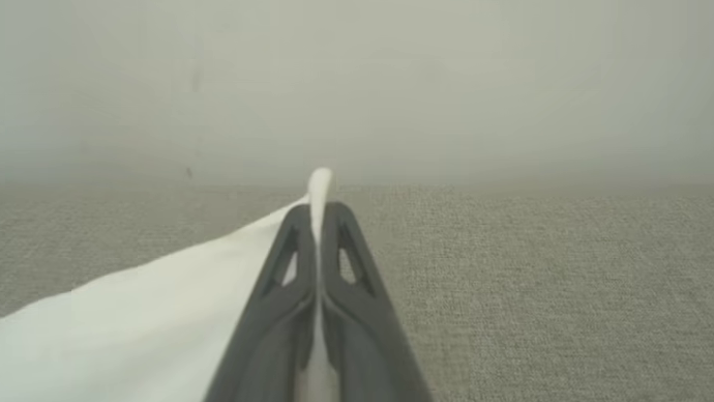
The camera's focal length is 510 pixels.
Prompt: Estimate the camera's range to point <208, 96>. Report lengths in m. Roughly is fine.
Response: approx. 0.40 m

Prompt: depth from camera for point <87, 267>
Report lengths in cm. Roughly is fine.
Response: approx. 23 cm

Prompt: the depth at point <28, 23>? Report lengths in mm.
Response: approx. 376 mm

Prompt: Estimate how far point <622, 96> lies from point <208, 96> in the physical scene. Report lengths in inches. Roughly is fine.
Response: approx. 12 in

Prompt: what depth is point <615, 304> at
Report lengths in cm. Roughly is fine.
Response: approx. 20 cm

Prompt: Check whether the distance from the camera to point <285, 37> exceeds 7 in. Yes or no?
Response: yes

